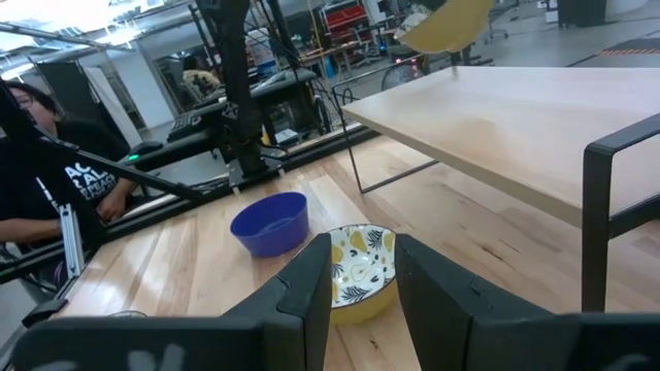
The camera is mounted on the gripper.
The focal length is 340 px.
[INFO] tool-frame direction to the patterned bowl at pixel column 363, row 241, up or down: down
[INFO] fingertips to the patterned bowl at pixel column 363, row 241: 10.3 inches
